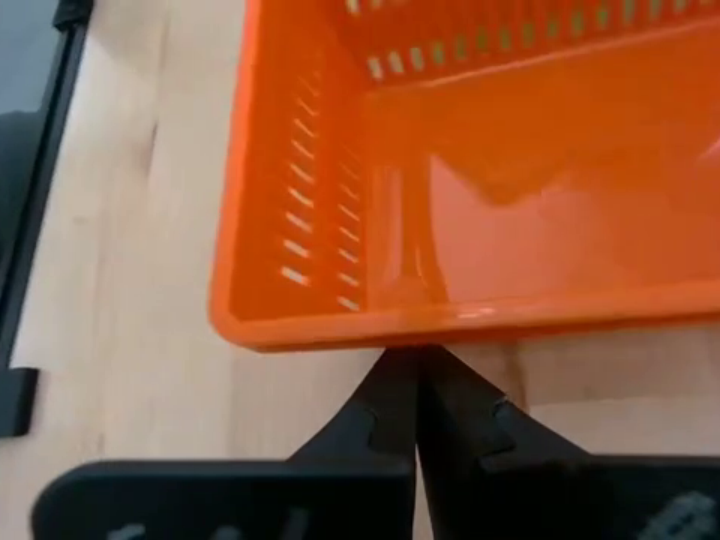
| depth offset the point at (362,47) relative to the point at (623,357) (cm) | 4.0 |
| camera depth of the point at (455,108) (cm) | 16.7 |
| the point at (189,98) distance from lens (cm) | 21.6 |
| the point at (582,243) to the point at (623,357) straight line (cm) | 3.4 |
| camera range to the point at (350,309) (cm) | 14.2 |
